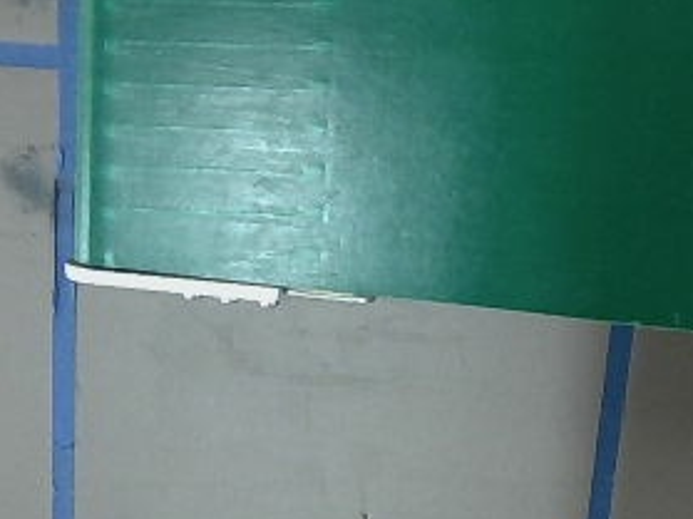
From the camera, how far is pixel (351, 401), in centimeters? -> roughly 50.6 cm
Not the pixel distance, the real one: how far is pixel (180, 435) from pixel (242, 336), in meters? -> roughly 0.055 m
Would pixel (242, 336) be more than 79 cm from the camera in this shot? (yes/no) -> no
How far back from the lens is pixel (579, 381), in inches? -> roughly 19.2 in
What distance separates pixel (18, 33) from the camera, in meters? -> roughly 0.497 m
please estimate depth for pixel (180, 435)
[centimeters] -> roughly 52.3 cm
